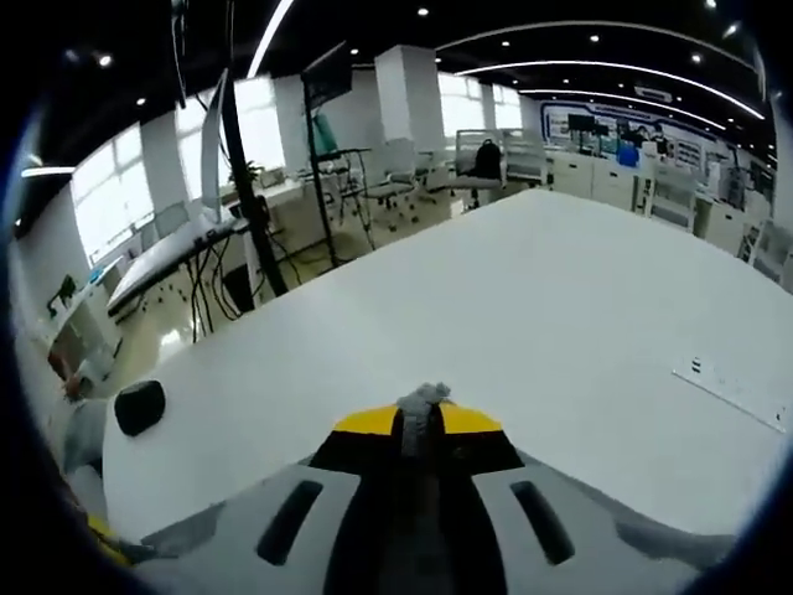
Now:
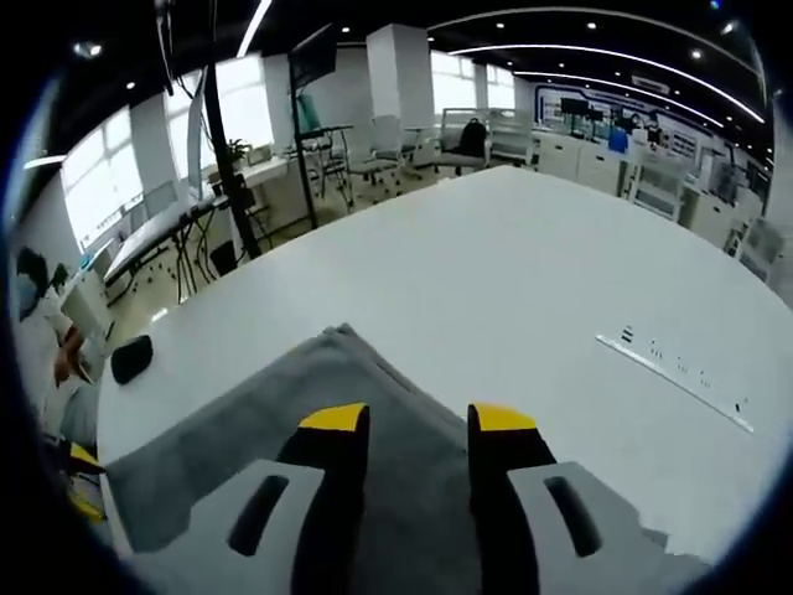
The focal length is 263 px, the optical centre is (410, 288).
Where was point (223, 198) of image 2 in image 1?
[244, 223]
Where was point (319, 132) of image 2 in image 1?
[335, 154]
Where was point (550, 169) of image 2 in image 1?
[566, 188]
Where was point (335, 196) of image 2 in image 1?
[352, 220]
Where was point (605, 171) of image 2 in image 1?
[620, 188]
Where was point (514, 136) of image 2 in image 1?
[527, 157]
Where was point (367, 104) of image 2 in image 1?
[378, 127]
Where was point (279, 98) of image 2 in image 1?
[291, 120]
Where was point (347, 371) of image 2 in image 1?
hidden
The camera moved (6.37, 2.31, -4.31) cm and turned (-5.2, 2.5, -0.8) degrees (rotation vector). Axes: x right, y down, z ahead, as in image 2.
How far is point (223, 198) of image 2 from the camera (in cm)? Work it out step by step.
Same point in image 1: (244, 223)
Lens distortion: too large to triangulate
Estimated depth ~ 39.6 cm
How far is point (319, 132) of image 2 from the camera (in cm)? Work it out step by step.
Same point in image 1: (335, 154)
Lens distortion: too large to triangulate
Estimated depth ~ 128.1 cm
